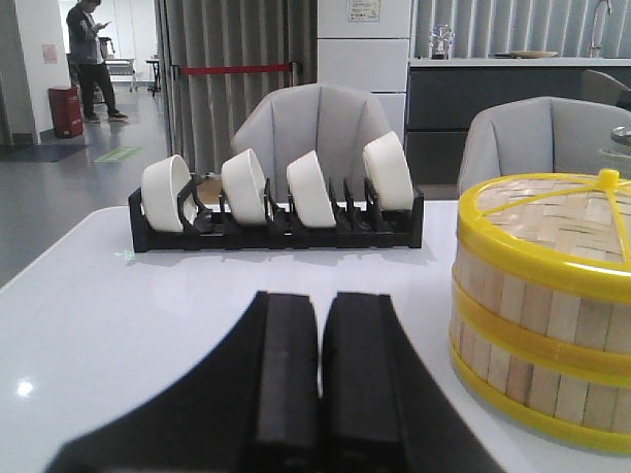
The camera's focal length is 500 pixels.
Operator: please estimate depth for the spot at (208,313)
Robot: 55.0 centimetres
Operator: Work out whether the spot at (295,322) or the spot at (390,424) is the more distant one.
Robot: the spot at (295,322)
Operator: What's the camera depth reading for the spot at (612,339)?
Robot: 33.3 centimetres
